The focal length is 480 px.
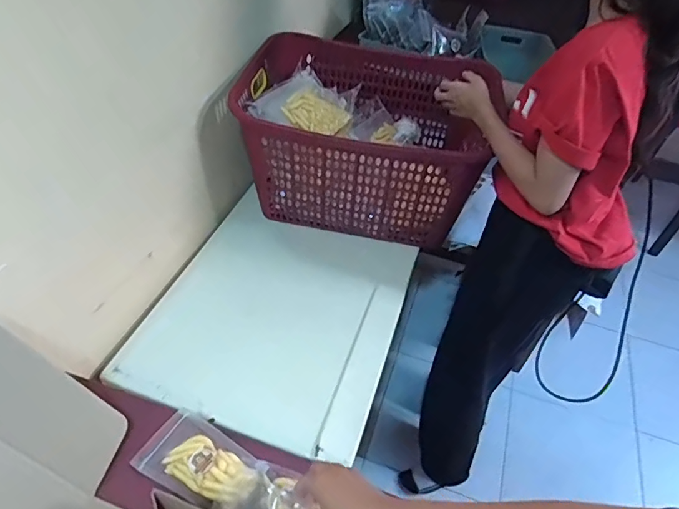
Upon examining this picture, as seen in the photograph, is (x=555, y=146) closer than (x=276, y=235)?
Yes

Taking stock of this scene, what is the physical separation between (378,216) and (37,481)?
76.6 cm

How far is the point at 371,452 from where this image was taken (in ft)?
4.803

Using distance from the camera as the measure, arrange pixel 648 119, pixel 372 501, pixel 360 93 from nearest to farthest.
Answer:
pixel 372 501, pixel 648 119, pixel 360 93

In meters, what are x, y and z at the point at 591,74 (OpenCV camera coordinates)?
(0.360, -0.257, 0.683)

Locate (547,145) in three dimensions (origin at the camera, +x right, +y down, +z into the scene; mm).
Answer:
(334, -175, 769)

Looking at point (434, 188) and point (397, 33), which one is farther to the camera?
point (397, 33)

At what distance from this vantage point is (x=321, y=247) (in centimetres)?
114.9

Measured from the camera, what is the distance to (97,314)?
83.8cm

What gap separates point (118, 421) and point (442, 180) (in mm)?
705

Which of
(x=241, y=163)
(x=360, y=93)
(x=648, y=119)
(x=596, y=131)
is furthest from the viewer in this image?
(x=360, y=93)

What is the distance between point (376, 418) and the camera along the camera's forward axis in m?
1.536

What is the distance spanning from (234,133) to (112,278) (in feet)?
1.386

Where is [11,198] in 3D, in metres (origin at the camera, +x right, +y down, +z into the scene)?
(-0.508, -0.087, 0.741)

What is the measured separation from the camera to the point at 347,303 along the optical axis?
1.131 m

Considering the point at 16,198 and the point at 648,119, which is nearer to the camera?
the point at 16,198

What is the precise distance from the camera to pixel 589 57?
67.1cm

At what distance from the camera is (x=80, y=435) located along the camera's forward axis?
1.993 ft

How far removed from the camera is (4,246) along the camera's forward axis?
729 mm

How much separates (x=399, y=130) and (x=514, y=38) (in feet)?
2.249

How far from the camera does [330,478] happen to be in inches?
21.31

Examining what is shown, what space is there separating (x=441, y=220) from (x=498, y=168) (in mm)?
214

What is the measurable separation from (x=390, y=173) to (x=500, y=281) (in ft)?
1.691
